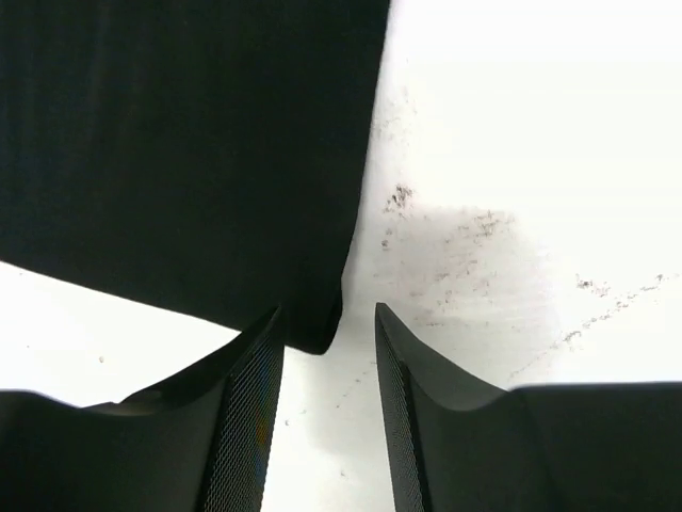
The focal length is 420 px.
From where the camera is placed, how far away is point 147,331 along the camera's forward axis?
0.221 meters

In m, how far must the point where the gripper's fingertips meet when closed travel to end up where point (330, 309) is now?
0.024

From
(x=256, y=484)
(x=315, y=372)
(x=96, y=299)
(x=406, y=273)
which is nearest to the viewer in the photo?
(x=256, y=484)

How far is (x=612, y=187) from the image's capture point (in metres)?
0.127

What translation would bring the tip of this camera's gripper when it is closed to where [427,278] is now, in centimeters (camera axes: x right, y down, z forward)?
(3.6, -1.2, 0.6)

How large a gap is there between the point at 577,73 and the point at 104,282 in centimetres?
23.4

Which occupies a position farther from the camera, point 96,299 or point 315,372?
point 96,299

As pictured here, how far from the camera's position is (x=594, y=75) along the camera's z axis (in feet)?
0.404

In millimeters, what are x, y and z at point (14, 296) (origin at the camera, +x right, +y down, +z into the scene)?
(-209, 23, 264)

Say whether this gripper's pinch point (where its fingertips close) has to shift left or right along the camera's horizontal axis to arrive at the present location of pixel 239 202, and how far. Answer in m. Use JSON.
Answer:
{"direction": "left", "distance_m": 0.040}

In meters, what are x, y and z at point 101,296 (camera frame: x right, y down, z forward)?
(-0.133, 0.020, 0.230)

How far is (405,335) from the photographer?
11.2 cm

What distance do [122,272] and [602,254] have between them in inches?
8.53

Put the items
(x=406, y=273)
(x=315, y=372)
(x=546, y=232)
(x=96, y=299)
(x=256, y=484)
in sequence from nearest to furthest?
(x=256, y=484) < (x=546, y=232) < (x=406, y=273) < (x=315, y=372) < (x=96, y=299)

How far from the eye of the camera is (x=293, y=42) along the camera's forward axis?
0.515ft

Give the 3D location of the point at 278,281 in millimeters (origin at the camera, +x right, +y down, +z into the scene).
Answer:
(-28, 9, 180)

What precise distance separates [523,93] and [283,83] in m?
0.087

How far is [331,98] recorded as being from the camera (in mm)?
155

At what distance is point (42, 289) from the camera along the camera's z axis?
25.1 cm

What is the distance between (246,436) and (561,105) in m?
0.128

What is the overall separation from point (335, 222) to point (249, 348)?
0.243 ft

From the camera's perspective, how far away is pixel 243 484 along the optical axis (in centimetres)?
8.7

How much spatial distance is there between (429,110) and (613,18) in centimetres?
5.7

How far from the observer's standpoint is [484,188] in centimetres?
14.1

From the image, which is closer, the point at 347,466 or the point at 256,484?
the point at 256,484

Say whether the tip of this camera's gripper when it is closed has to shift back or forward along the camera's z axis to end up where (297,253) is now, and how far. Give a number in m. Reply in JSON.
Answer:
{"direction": "forward", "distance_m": 0.025}

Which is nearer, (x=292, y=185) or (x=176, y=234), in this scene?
(x=292, y=185)
